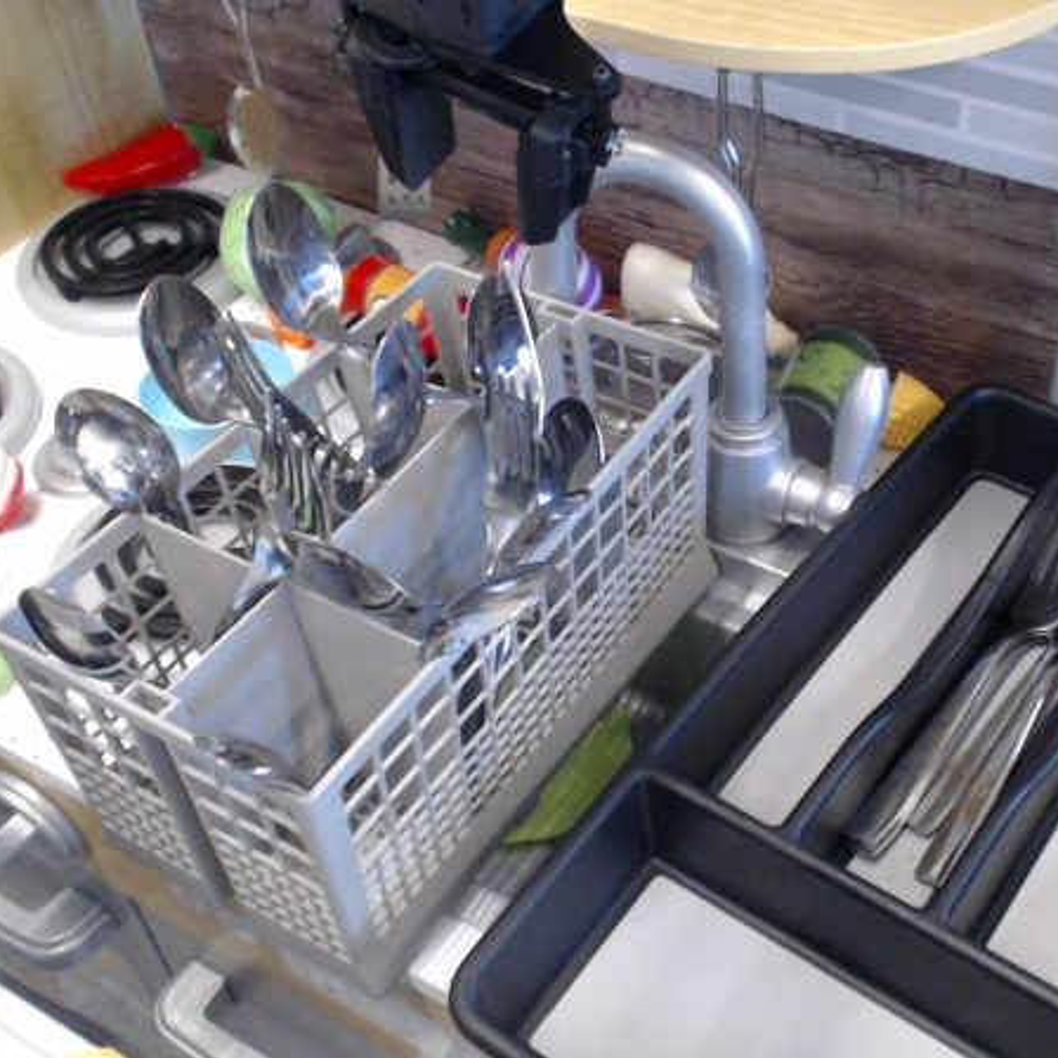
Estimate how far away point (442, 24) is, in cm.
42.2
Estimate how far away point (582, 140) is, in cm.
44.0
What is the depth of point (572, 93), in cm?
42.4
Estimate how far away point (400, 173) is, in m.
0.482
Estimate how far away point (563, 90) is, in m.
0.424
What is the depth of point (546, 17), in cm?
43.8
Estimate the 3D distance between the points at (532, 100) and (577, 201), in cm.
4.5
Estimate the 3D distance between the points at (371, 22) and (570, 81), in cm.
7.5
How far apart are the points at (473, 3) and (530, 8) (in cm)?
2.7
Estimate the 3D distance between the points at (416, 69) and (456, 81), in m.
0.015
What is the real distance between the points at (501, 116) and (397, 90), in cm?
3.7
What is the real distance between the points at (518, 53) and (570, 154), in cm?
3.3
